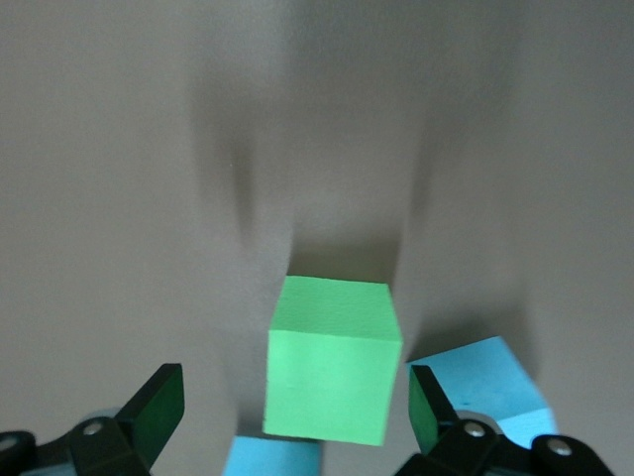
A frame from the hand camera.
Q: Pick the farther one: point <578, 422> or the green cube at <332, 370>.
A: point <578, 422>
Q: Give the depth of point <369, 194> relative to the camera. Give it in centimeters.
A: 20.8
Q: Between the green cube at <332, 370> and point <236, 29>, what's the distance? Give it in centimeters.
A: 16.8
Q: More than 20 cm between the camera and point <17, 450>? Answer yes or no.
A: No
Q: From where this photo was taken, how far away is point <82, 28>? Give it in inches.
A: 7.4
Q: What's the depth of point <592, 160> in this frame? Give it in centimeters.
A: 19.6
